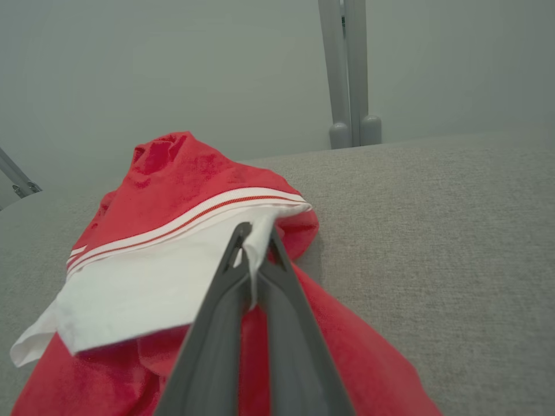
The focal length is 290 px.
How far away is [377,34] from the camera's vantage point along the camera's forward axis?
482 millimetres

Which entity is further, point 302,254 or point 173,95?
point 173,95

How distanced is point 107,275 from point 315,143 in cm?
54.3

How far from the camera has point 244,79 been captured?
0.544 metres

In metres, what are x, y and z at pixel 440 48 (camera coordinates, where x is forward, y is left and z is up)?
(0.485, -0.265, 0.260)

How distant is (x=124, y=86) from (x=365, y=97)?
497 millimetres

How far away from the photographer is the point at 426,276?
165mm

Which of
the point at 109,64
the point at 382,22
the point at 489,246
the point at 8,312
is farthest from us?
the point at 109,64

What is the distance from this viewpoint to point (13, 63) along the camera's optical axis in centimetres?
54.8

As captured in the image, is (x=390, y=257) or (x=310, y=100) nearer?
(x=390, y=257)

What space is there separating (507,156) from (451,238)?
107mm

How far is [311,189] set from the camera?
0.251 m

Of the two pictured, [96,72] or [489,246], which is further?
[96,72]

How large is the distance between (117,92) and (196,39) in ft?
0.741

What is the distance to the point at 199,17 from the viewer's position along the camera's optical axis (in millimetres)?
476

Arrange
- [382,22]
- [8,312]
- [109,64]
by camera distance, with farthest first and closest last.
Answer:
[109,64] > [382,22] > [8,312]

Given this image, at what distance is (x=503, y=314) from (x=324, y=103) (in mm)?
488

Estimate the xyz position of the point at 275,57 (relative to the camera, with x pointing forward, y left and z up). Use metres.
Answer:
(0.513, 0.004, 0.273)

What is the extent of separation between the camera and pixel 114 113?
0.618 m

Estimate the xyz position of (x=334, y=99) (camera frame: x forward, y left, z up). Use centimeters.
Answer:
(55.5, -10.7, 20.7)

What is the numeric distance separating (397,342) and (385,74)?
50.2 cm

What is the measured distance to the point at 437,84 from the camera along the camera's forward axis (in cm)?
52.3

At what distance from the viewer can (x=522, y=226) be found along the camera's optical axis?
0.178 metres
